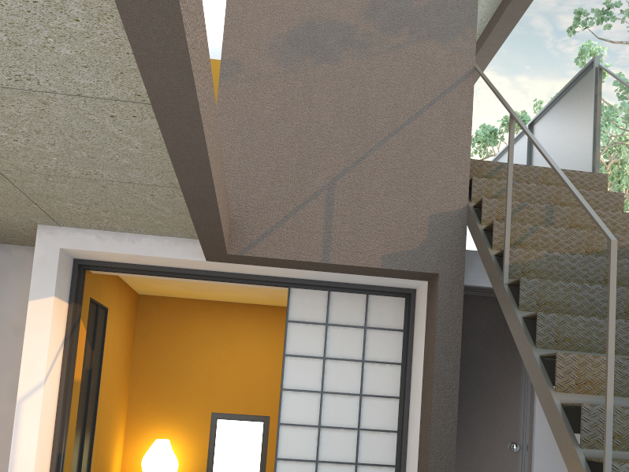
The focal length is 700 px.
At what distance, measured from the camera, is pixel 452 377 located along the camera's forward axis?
451cm

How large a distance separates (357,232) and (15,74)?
8.41 ft

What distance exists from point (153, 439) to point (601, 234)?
5.32m

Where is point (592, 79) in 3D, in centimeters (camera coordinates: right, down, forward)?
(224, -125, 575)

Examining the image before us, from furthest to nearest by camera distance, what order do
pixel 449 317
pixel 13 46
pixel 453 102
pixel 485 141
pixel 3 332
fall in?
pixel 485 141, pixel 3 332, pixel 453 102, pixel 449 317, pixel 13 46

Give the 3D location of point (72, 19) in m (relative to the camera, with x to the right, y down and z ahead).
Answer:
(-0.71, -0.63, 2.16)

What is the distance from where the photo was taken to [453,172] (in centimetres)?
484

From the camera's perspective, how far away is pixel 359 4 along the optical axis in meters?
5.06

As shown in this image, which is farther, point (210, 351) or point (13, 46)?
point (210, 351)

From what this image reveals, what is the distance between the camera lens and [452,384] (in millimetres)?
4504

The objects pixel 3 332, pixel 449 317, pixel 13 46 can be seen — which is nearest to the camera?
pixel 13 46

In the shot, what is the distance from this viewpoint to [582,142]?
579 centimetres

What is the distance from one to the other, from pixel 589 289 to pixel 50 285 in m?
3.43

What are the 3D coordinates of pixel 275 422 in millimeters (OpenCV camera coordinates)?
(-445, 2106, 7701)

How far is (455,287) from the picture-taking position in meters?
4.65

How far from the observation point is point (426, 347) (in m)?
4.78

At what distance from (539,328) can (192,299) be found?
519 cm

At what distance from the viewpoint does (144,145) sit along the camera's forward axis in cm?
315

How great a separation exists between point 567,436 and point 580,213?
83.7 inches

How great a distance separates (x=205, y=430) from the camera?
25.0 ft

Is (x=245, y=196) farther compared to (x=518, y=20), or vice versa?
(x=518, y=20)

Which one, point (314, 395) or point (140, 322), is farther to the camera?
point (140, 322)

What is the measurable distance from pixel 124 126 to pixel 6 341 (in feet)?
10.5
